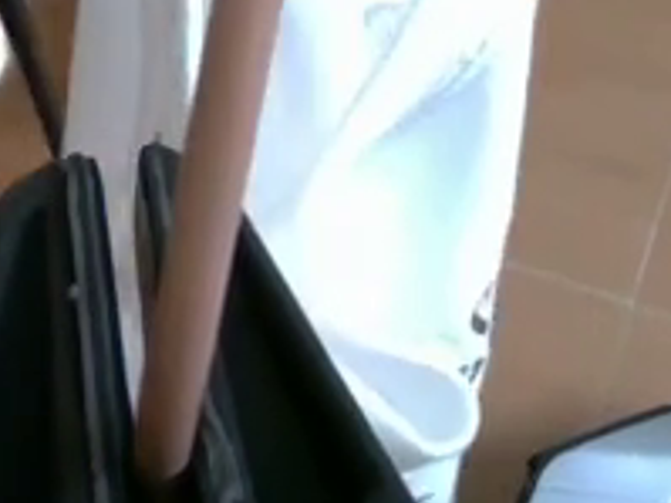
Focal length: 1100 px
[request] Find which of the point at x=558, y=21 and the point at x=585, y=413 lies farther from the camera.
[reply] point at x=558, y=21
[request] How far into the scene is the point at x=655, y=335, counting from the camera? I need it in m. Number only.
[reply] 1.26
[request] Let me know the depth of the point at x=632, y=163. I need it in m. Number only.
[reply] 1.35
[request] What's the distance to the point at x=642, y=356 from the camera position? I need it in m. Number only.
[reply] 1.25
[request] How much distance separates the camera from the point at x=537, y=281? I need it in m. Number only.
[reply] 1.29
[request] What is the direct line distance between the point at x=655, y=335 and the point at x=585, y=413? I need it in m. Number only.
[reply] 0.11
